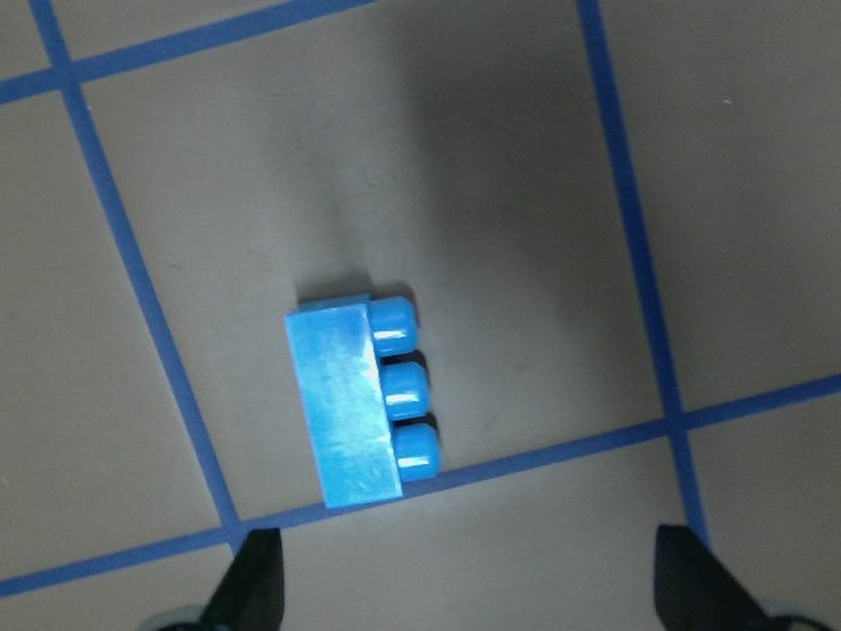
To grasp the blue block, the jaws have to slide left.
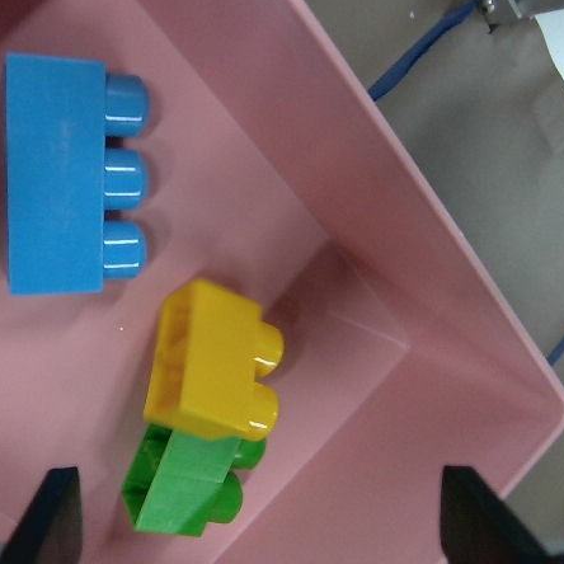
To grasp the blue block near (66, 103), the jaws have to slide left.
